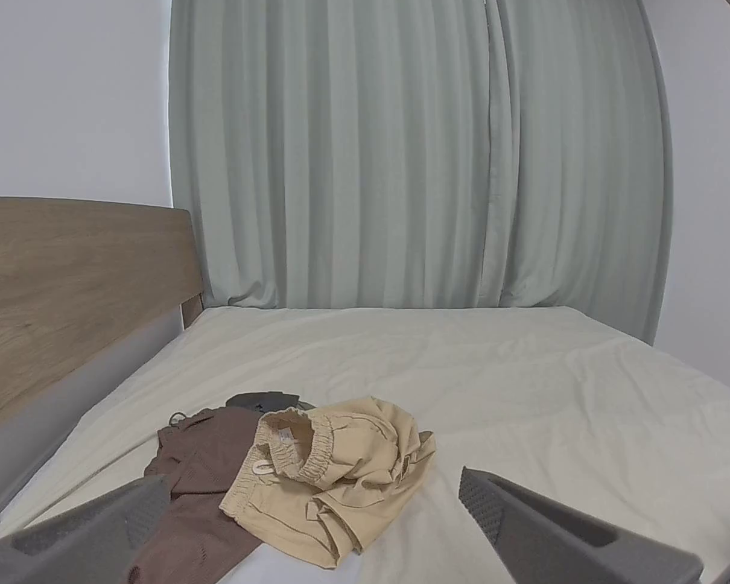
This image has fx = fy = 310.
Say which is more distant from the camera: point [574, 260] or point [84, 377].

Point [574, 260].

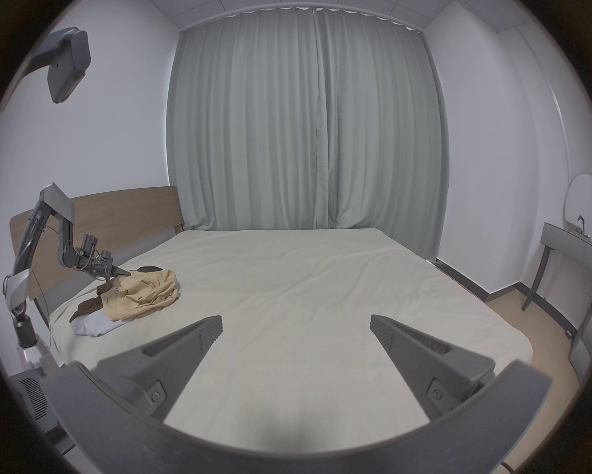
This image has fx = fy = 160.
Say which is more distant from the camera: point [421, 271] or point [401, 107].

Point [401, 107].

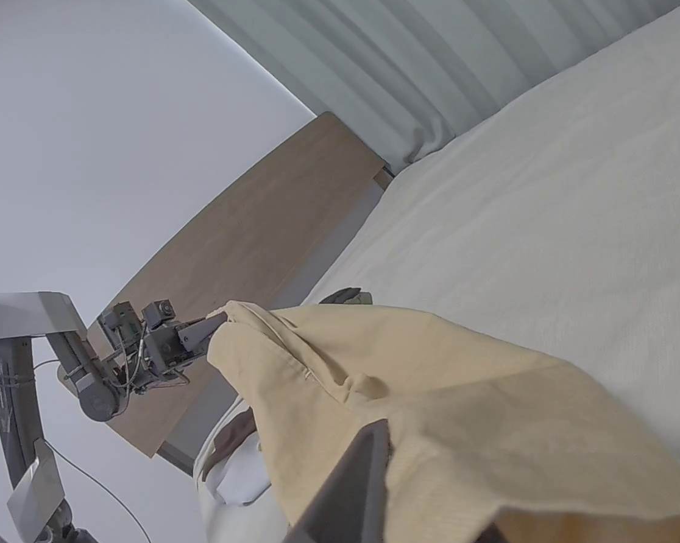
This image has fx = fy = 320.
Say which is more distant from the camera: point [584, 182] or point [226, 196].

Point [226, 196].

